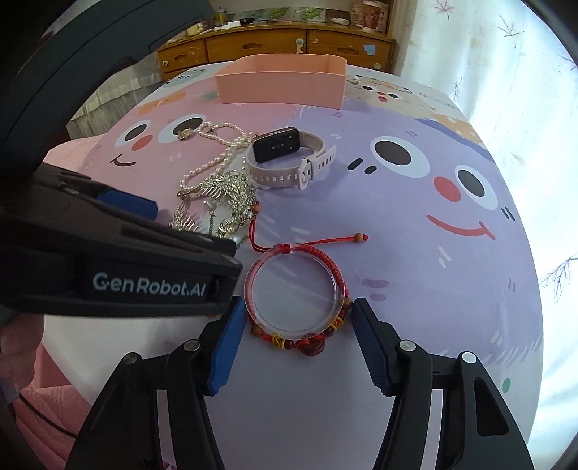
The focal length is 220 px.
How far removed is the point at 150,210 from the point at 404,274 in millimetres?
193

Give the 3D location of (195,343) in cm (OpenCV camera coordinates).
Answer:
(-4.0, 3.7, 7.4)

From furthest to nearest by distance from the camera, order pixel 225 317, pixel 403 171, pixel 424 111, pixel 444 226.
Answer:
pixel 424 111, pixel 403 171, pixel 444 226, pixel 225 317

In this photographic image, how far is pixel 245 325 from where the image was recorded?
122 mm

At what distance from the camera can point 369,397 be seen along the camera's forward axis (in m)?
0.101

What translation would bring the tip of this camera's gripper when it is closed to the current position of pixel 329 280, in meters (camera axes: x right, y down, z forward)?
(0.018, -0.017, 0.006)

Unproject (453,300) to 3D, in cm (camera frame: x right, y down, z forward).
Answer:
(11.0, 3.7, 12.8)

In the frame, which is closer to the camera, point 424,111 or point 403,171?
point 403,171

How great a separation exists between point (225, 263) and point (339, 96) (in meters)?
0.256

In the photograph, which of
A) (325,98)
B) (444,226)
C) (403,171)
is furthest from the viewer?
(325,98)

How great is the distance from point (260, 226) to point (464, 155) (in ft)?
0.905

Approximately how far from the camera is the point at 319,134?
0.209 meters

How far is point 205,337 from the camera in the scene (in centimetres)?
7.8

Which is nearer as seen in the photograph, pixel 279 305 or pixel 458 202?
pixel 279 305

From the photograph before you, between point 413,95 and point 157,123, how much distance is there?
0.438 metres

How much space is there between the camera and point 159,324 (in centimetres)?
11.9

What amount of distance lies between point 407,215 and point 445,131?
8.38 inches

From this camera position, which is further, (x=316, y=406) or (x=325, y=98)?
(x=325, y=98)

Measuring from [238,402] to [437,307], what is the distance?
0.458 feet

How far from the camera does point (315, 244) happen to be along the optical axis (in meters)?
0.147

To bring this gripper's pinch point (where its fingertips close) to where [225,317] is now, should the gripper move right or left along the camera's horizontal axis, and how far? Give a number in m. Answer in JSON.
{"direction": "left", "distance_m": 0.035}

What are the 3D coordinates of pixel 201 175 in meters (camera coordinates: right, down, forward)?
(-0.089, -0.066, 0.180)

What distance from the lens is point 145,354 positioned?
10.9 cm

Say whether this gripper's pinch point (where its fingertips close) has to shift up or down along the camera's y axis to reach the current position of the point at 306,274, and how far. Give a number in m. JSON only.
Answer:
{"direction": "up", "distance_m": 0.020}

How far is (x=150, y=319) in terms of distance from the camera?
0.120 m

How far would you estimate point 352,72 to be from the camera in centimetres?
33.8

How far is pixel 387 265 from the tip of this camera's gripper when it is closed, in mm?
65
